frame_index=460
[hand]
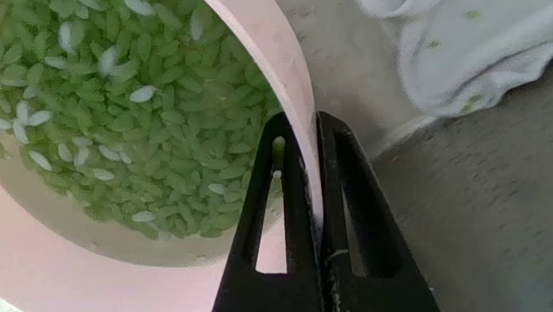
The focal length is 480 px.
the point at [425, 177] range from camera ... 34.8 cm
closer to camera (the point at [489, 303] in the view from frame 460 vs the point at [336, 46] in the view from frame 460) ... the point at [489, 303] in the view from frame 460
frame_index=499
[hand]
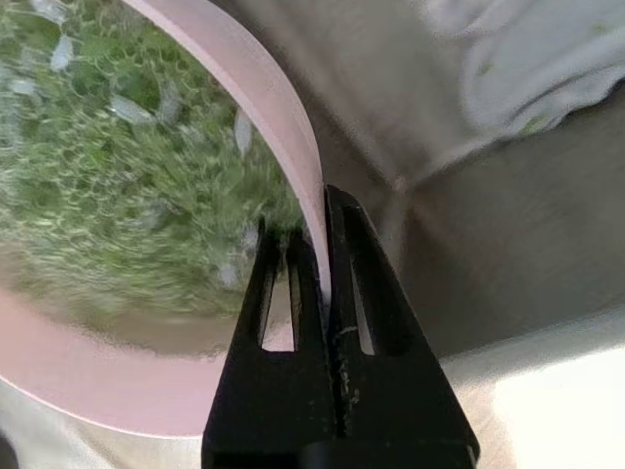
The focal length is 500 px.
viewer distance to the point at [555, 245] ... 30.5 cm
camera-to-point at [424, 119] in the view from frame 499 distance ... 41.2 cm
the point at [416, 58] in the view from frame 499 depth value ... 38.3 cm
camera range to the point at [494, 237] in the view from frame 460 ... 26.9 cm
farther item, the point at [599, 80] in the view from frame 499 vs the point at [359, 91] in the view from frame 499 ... the point at [359, 91] in the view from frame 499
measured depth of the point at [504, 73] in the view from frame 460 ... 32.7 cm
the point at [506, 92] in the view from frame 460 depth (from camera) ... 34.6 cm
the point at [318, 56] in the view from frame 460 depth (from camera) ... 37.1 cm
